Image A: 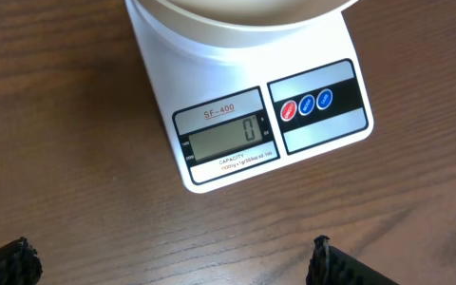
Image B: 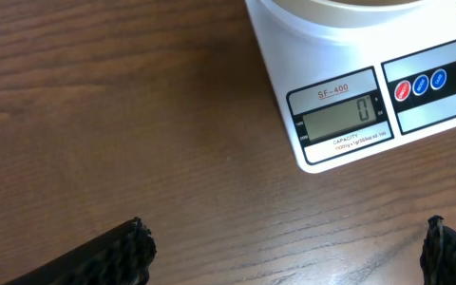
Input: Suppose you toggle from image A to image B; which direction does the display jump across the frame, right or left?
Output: Right
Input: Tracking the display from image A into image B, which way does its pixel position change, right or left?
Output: Right
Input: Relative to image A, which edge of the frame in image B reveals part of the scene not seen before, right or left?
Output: Left
